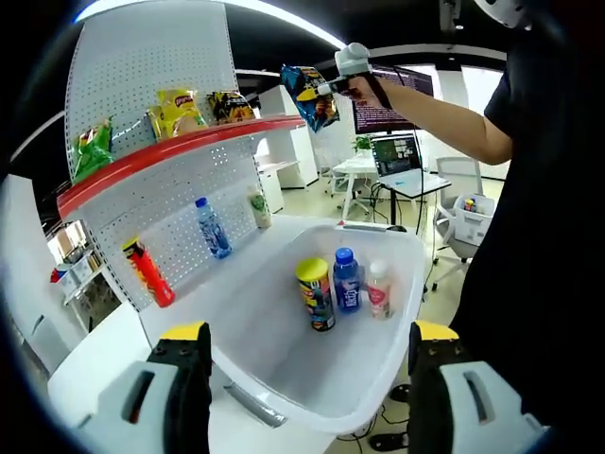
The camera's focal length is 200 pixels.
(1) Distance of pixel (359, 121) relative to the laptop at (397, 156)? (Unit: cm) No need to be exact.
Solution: 35
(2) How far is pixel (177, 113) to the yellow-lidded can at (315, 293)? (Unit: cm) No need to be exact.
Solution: 53
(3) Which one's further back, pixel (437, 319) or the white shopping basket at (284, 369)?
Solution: pixel (437, 319)
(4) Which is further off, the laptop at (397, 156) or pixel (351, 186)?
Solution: pixel (351, 186)
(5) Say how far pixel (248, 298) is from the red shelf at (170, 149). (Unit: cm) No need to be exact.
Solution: 32
